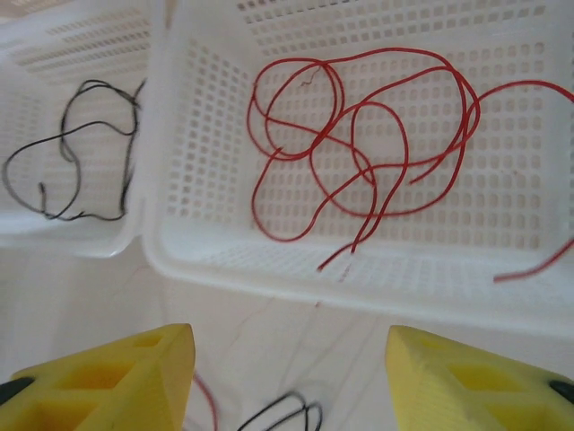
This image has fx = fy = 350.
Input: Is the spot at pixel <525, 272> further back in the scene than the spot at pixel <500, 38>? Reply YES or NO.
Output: NO
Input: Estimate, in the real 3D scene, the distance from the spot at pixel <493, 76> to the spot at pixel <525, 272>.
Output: around 0.16 m
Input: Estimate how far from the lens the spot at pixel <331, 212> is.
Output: around 0.33 m
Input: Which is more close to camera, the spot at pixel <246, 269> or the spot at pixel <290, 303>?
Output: the spot at pixel <246, 269>
